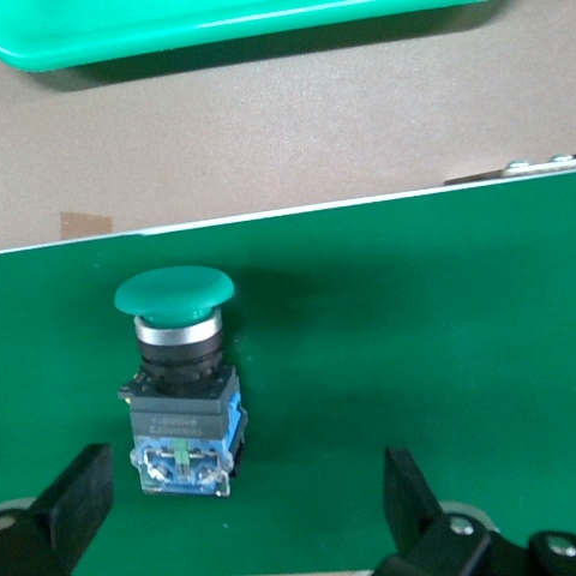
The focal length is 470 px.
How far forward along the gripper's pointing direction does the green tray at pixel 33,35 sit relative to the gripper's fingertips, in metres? Approximately 0.075 metres
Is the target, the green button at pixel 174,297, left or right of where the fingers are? Left
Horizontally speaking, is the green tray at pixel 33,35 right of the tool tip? Nope
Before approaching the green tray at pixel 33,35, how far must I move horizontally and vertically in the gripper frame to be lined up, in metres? Left 0.107 metres and up 0.173 metres
